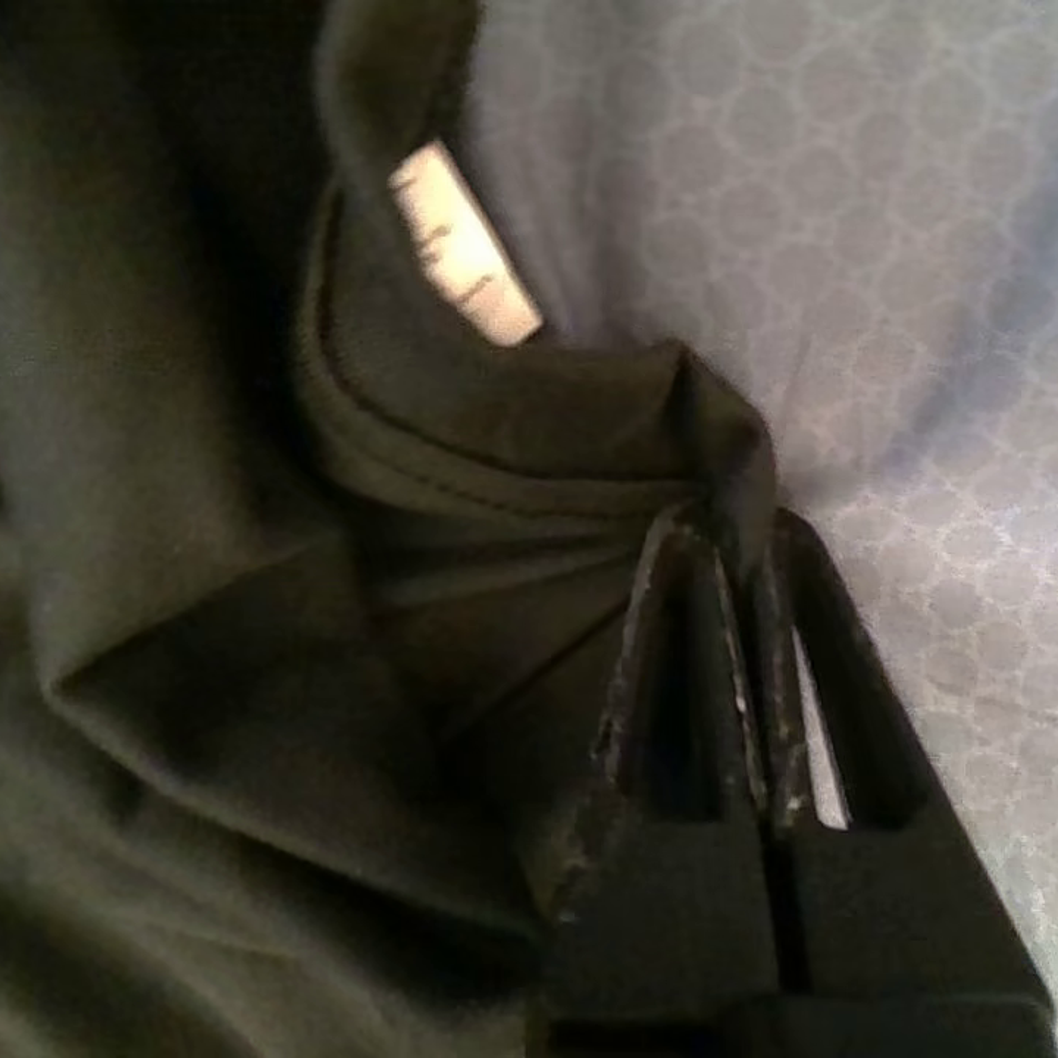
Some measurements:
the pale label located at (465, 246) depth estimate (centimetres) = 10.5
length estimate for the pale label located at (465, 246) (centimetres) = 2.3
